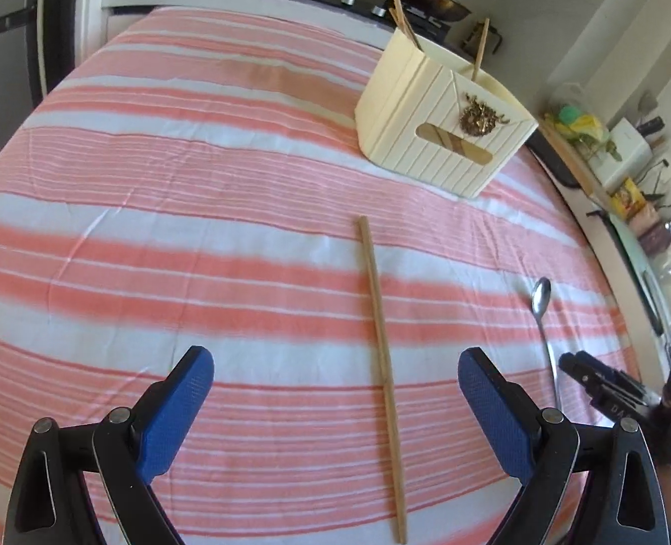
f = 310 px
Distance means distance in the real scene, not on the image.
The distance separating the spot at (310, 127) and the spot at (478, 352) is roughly 27 centimeters.
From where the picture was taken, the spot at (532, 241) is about 36 centimeters away.
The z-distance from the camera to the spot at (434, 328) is 22 centimeters.
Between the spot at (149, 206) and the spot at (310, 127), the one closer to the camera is the spot at (149, 206).
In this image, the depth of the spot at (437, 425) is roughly 18 centimeters.
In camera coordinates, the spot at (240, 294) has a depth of 18 centimeters.
